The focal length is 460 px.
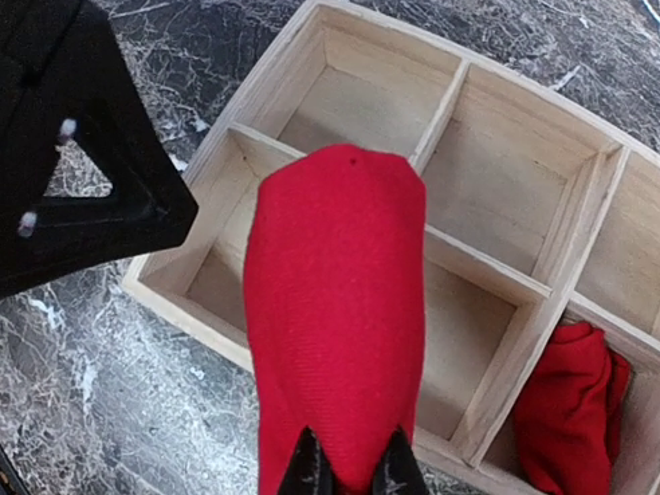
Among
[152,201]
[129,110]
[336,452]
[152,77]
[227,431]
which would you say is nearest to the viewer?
[336,452]

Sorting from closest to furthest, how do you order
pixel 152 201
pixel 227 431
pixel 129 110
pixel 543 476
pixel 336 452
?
pixel 336 452 → pixel 129 110 → pixel 152 201 → pixel 543 476 → pixel 227 431

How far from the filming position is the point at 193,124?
0.24 meters

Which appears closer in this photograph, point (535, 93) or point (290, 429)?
point (290, 429)

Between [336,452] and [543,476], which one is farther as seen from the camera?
[543,476]

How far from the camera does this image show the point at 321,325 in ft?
0.25

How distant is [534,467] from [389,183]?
0.15 m

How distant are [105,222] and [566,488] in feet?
0.63

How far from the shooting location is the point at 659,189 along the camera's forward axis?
0.18 m

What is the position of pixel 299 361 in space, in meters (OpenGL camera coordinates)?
(-0.005, -0.019, -0.076)

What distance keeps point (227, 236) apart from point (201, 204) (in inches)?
1.40

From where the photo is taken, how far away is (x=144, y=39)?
0.862ft

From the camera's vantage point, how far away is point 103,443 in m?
0.21

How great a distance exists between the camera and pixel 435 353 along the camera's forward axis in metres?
0.20

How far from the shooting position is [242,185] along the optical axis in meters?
0.22

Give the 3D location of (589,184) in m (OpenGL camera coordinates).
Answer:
(0.114, 0.029, -0.179)

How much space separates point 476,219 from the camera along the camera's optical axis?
21.9 cm

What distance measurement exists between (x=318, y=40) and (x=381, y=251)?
17.1 centimetres

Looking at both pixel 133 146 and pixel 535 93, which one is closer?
pixel 133 146

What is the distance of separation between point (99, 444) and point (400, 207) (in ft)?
0.70

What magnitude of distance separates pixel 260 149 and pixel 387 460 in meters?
0.15

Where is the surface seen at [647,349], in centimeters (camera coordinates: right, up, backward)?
(13.0, -4.0, -15.4)

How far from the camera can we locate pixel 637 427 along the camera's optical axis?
0.17 m
